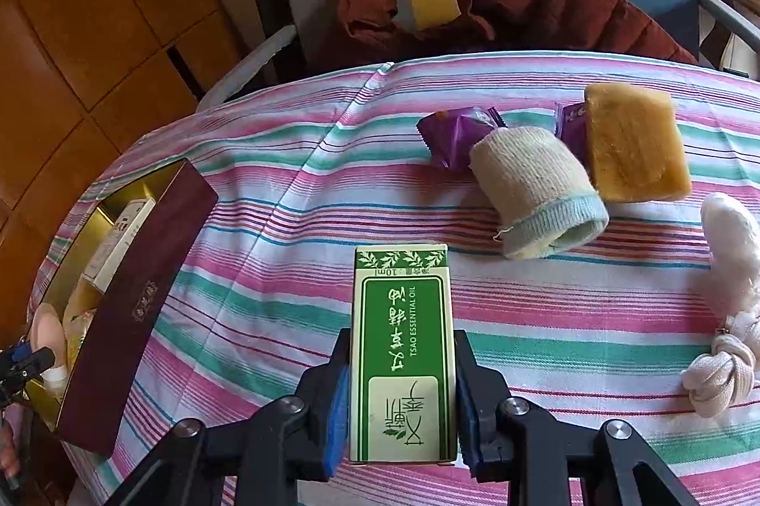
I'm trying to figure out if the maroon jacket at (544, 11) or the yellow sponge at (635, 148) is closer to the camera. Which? The yellow sponge is nearer the lens.
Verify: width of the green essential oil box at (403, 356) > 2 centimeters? Yep
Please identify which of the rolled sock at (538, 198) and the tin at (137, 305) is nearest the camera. It's the rolled sock.
